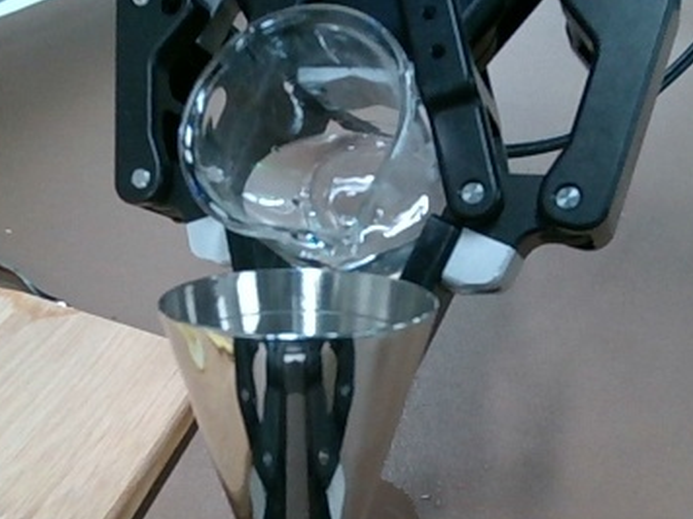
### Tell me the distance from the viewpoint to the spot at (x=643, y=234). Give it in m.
Somewhere near 0.452 m.

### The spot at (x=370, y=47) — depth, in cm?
16.5 cm or so.

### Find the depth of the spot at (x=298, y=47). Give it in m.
Somewhere near 0.170 m.

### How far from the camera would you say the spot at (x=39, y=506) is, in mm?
I'd estimate 208 mm.

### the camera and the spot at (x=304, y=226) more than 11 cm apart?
Yep.

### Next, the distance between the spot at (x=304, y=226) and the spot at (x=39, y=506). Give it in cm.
Somewhere around 11.7 cm.

